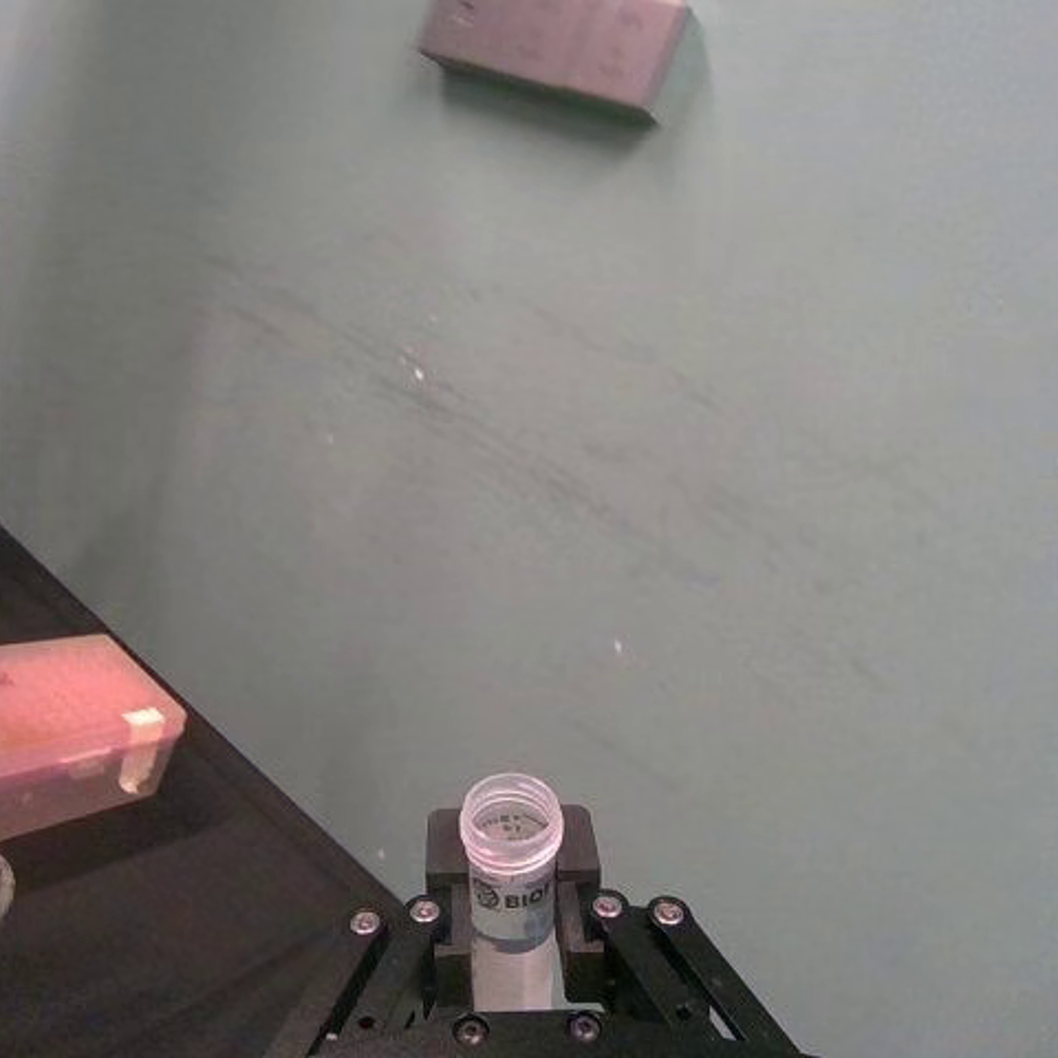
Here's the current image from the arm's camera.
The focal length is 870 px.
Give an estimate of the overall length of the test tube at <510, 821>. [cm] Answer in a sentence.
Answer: The estimated length of the test tube at <510, 821> is 2.9 cm.
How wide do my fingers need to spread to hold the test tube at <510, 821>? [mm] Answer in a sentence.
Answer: The real-world width of the test tube at <510, 821> is close to 14 mm.
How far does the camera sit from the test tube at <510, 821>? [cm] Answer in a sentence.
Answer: The camera is separated from the test tube at <510, 821> by 14.7 cm.
